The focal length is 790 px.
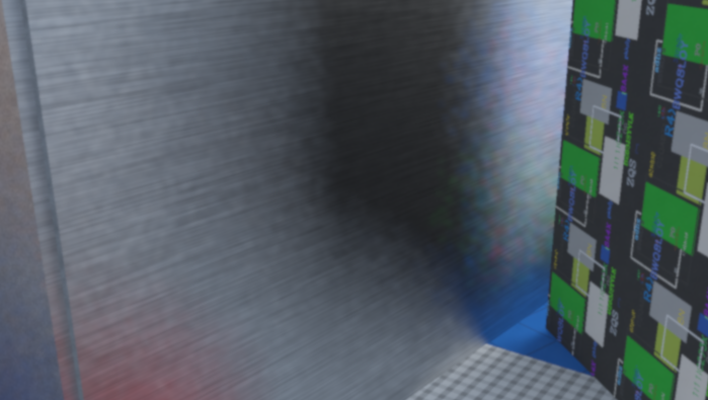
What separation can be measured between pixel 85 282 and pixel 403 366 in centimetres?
23.2

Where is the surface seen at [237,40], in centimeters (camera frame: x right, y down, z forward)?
(-4.8, -6.6, 32.7)

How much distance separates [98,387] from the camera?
0.31 m

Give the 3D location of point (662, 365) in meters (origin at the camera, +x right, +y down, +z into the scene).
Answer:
(0.170, 0.091, 0.431)

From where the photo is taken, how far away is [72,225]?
0.29 metres

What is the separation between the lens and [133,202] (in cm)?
30.5

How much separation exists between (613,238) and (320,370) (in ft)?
0.64

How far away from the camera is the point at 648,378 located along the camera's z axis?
0.45 meters

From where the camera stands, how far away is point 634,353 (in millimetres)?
458

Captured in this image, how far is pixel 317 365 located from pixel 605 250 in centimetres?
19.4

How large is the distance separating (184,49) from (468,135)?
21.6 cm

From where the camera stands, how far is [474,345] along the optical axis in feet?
1.77

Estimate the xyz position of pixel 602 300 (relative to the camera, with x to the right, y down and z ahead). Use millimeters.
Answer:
(154, 62, 489)

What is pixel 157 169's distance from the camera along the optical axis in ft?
1.02

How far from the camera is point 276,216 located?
36.6cm

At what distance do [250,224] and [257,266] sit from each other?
0.02m

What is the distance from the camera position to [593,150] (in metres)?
0.49
